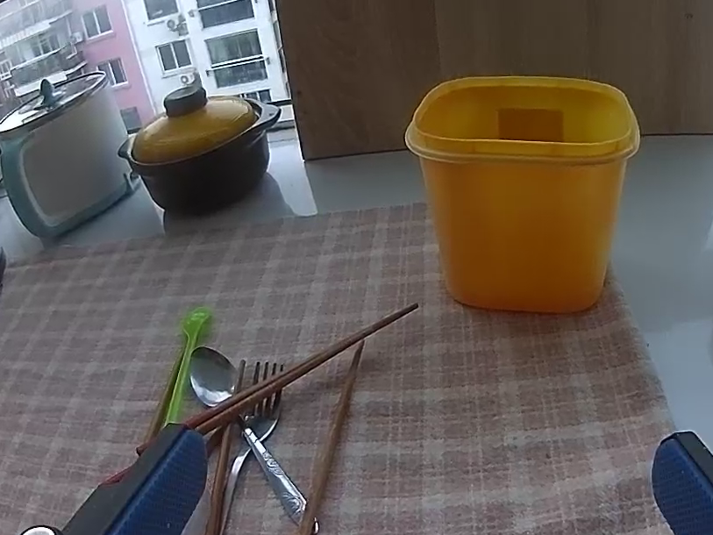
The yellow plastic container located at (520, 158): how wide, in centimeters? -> 12
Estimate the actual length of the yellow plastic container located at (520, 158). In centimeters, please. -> 17
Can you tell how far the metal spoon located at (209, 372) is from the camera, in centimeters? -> 36
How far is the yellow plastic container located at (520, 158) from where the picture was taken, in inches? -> 12
